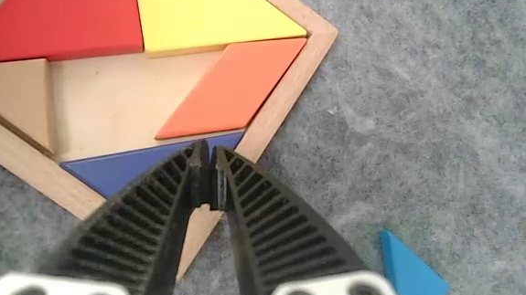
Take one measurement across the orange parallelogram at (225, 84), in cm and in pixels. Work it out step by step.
Real span ≈ 2.6 cm
Opposite edges: (207, 70), (258, 110)
Span in pixels = √((258 - 207)² + (110 - 70)²) = 65 px
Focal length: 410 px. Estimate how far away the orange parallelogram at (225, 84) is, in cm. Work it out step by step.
Distance from the camera = focal length · real span / span in pixels = 410 · 2.6 / 65 = 16.4 cm
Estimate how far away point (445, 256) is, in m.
0.18
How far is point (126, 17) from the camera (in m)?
0.16
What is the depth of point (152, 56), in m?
0.17
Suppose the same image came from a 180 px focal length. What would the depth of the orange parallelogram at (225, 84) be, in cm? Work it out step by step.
Distance from the camera = focal length · real span / span in pixels = 180 · 2.6 / 65 = 7.2 cm
